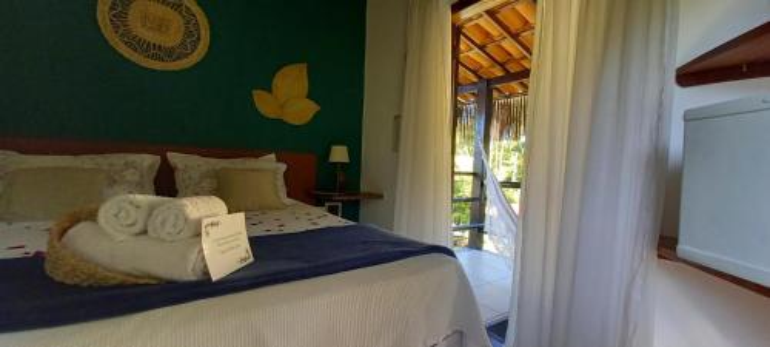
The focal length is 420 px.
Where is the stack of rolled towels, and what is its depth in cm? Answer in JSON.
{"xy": [147, 236], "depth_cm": 109.3}
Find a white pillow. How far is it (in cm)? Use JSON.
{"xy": [208, 168], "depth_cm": 217.0}
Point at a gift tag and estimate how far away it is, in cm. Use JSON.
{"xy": [225, 244], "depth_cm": 112.2}
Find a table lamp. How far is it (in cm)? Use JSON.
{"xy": [339, 161], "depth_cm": 278.2}
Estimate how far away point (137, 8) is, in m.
2.181
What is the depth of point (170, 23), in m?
2.270
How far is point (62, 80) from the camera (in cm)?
205.3
